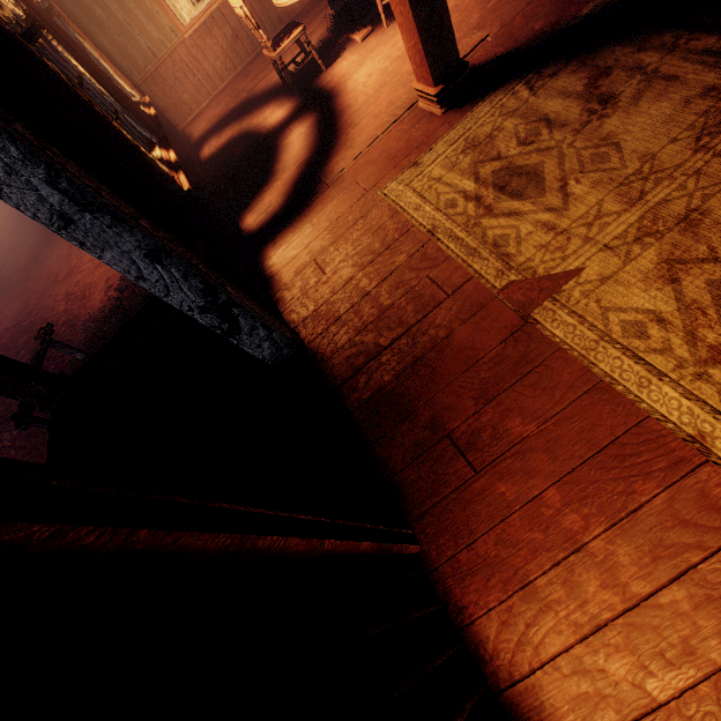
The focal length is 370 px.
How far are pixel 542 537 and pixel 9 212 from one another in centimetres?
2354

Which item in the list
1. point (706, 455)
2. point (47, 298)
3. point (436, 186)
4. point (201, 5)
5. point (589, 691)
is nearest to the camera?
point (589, 691)

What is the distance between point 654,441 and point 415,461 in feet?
3.62

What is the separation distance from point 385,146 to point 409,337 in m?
2.14

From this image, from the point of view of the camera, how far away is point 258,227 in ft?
13.0

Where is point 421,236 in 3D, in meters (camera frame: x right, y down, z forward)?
(0.46, -0.94, 2.79)

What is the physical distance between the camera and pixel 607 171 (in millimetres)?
2257

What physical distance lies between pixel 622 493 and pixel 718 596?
1.36 ft

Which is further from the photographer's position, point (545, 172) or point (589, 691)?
point (545, 172)

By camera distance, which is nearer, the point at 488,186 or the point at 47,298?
the point at 488,186

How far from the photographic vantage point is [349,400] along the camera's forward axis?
8.12ft

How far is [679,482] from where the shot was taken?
154 cm

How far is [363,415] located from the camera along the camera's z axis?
2.38 meters

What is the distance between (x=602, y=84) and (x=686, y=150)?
87 centimetres

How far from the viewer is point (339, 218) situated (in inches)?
132

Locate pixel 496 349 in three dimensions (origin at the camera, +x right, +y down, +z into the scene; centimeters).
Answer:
(79, -7, 215)

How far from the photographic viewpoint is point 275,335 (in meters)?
2.72

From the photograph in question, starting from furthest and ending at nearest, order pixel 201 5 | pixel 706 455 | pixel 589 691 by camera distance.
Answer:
pixel 201 5 → pixel 706 455 → pixel 589 691

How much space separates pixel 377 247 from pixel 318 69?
11.9 ft

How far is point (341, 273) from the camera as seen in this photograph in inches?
119

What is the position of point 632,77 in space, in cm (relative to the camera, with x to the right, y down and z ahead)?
(179, -186, 244)

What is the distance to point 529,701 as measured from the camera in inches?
58.3

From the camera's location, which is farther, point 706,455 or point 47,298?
point 47,298
